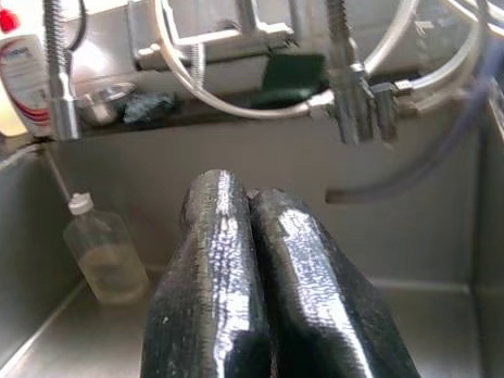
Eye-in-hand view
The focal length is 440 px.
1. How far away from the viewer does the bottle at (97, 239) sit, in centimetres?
roughly 56.6 centimetres
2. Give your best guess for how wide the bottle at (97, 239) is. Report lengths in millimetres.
roughly 80 millimetres
